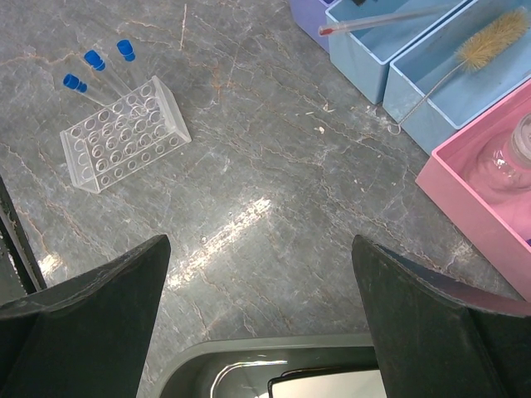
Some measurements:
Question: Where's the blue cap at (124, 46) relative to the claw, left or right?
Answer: Left, I think.

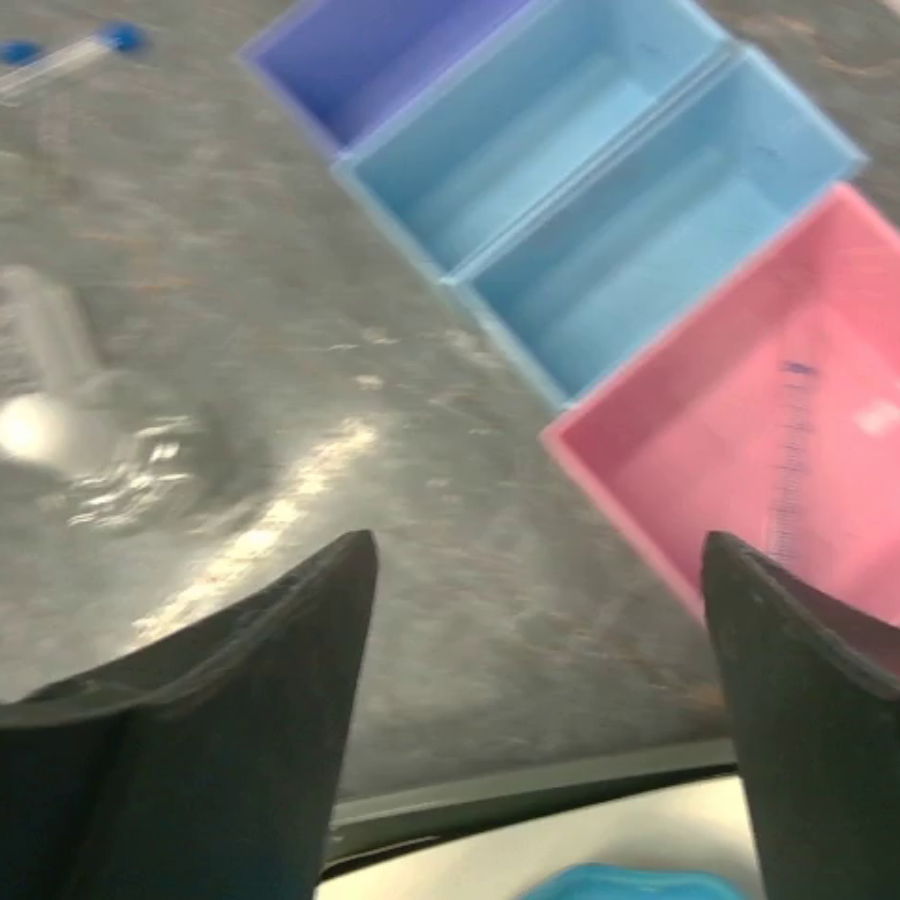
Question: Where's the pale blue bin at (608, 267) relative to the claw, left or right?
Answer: Right, I think.

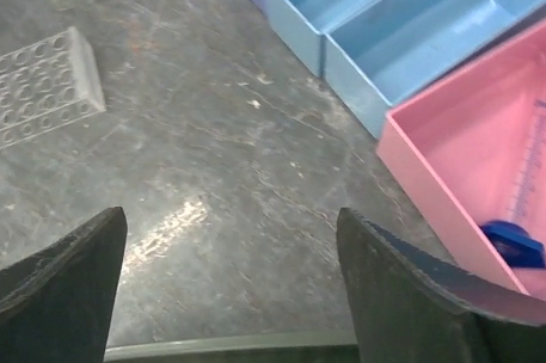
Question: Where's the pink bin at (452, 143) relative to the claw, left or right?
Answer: Right, I think.

